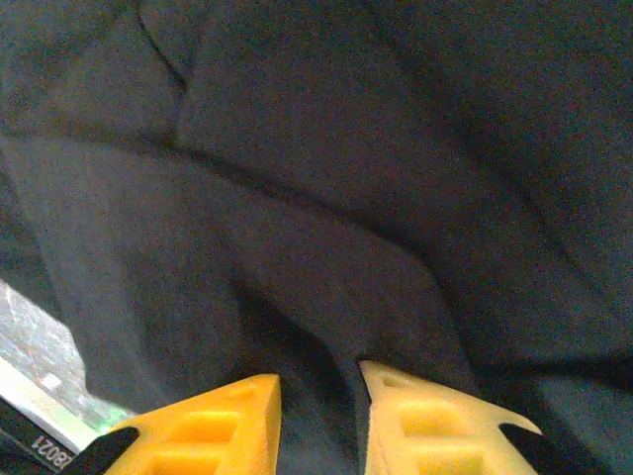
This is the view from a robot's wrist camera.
Operator: If I drew a straight line from the spot at pixel (x=406, y=37) to the spot at pixel (x=631, y=212), how long would it be (cm)? A rough figure will do. Answer in JSON.
Robot: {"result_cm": 5}
Operator: Measure the spot at pixel (x=209, y=97) to the spot at pixel (x=62, y=356), straight line. Give it in cm. A rough figure will do. Answer in JSON.
Robot: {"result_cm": 13}
Operator: What distance is there between the spot at pixel (x=497, y=394) and the spot at pixel (x=76, y=107) (cm)? A rough figure will do. Answer in JSON.
Robot: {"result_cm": 11}
